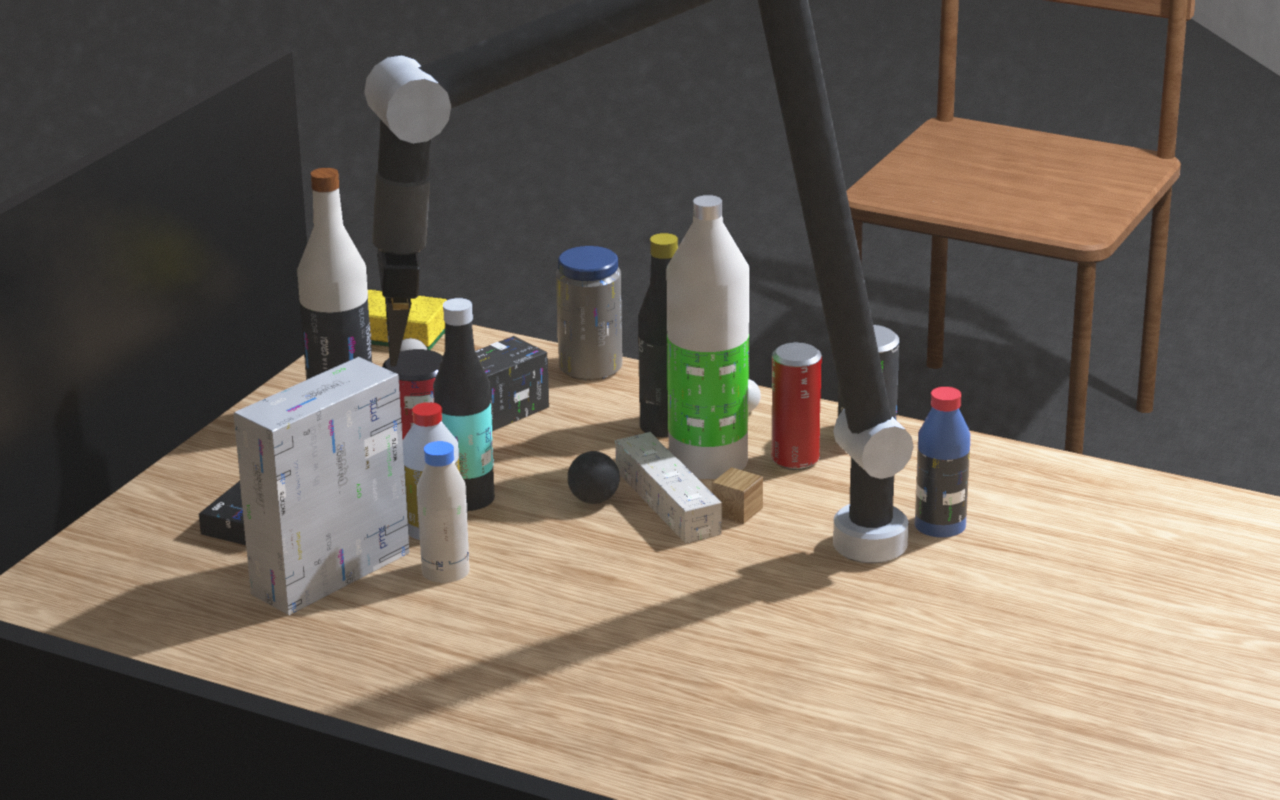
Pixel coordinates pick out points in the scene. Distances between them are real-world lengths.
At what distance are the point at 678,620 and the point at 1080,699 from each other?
40.6 centimetres

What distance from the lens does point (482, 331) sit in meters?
3.199

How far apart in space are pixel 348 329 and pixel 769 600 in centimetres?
60.5

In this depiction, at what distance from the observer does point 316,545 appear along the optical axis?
2.621m

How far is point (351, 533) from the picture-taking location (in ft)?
8.707

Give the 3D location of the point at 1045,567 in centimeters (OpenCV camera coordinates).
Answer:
(41.6, 17.2, 268.6)

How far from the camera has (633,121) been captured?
563.9 cm

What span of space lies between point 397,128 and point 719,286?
58.0cm

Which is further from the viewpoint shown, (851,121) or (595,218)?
(851,121)

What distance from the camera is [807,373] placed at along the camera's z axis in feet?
9.253

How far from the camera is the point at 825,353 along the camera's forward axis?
4.627 metres

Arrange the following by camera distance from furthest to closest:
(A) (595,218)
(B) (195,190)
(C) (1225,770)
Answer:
(A) (595,218)
(B) (195,190)
(C) (1225,770)

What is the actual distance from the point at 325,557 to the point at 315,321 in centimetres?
37.3

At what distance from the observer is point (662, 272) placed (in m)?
2.871

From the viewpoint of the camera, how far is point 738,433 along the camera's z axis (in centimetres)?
285.2

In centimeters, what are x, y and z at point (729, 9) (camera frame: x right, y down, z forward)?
(21.5, -93.8, 628.6)

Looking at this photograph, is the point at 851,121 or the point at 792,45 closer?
the point at 792,45
